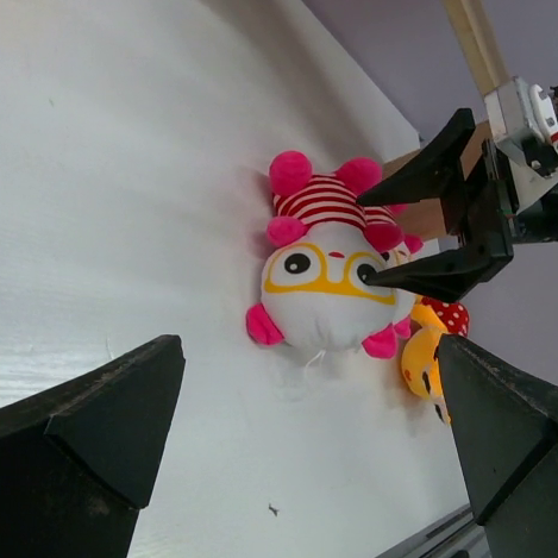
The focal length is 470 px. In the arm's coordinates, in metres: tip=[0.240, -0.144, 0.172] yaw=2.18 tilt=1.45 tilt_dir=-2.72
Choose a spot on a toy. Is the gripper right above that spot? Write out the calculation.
Toy: at (318, 306)
Going straight down, the gripper lands at: (38, 411)
Offset right in the image ≈ 0.165 m
Offset up in the image ≈ 0.105 m
Image right, in the arm's axes = (cos(yaw), sin(yaw)) = (cos(2.18), sin(2.18)) = (-0.572, 0.820)
Image up, in the arm's axes = (-sin(yaw), cos(yaw)) = (-0.820, -0.572)
Move = offset right × image right + offset up × image up = 0.165 × (-0.572, 0.820) + 0.105 × (-0.820, -0.572) = (-0.180, 0.075) m
Goal = tip + move = (0.240, -0.144) + (-0.180, 0.075) = (0.060, -0.069) m
Distance to move = √((-0.180)² + 0.075²) = 0.195 m
Lined up (within 0.02 m)? 0.195 ≥ 0.02, so no
